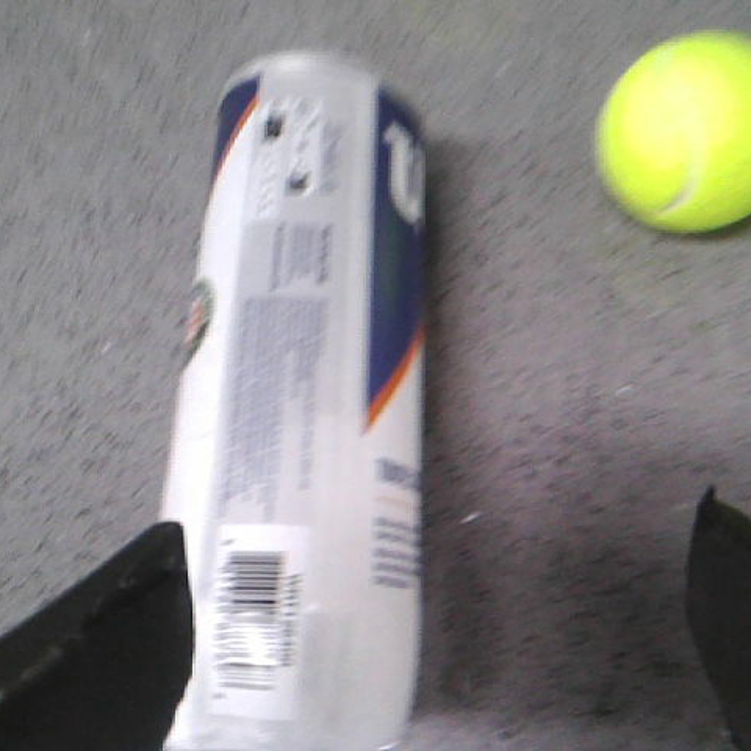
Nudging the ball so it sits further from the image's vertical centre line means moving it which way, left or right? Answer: Right.
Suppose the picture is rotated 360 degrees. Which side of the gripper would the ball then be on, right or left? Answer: Right.
